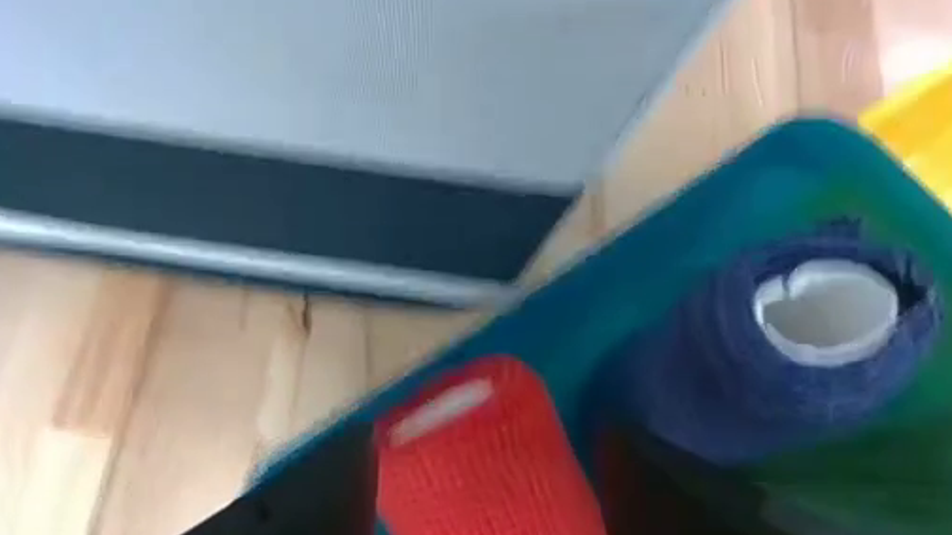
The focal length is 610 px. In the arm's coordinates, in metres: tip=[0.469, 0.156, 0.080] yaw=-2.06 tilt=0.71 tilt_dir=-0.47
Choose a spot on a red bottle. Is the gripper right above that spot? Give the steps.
Red bottle: pixel (490, 522)
Spot straight below the gripper: (490, 451)
Offset right in the picture: about 0.000 m
Offset up in the picture: about -0.013 m
Picture right, in the arm's axes = (cos(yaw), sin(yaw)) = (cos(-2.06), sin(-2.06)) = (-0.470, -0.883)
Picture up, in the arm's axes = (-sin(yaw), cos(yaw)) = (0.883, -0.470)
Move = offset right * picture right + offset up * picture up = 0.000 * (-0.470, -0.883) + (-0.013) * (0.883, -0.470) = (-0.011, 0.006) m
New position = tip + move = (0.469, 0.156) + (-0.011, 0.006) = (0.458, 0.162) m
Distance to move = sqrt((-0.011)^2 + 0.006^2) = 0.013 m
Lined up (within 0.02 m)? 0.013 < 0.02, so yes
